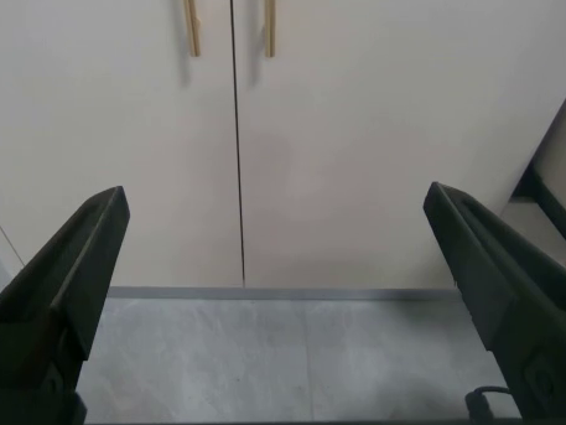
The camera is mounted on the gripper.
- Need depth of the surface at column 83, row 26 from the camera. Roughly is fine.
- The surface at column 83, row 26 appears at a camera distance of 45 cm.
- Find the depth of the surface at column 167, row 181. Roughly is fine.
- The surface at column 167, row 181 appears at a camera distance of 62 cm.
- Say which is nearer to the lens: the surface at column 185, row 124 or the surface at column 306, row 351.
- From the camera's viewpoint, the closer of the surface at column 185, row 124 and the surface at column 306, row 351 is the surface at column 185, row 124.
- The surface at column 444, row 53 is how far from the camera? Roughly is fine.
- The surface at column 444, row 53 is at a depth of 51 cm.
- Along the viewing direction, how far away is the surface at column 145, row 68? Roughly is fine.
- The distance between the lens and the surface at column 145, row 68 is 49 cm.
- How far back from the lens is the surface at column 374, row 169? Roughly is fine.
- The depth of the surface at column 374, row 169 is 62 cm.
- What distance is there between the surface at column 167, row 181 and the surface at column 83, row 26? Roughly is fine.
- The Euclidean distance from the surface at column 167, row 181 to the surface at column 83, row 26 measures 24 cm.
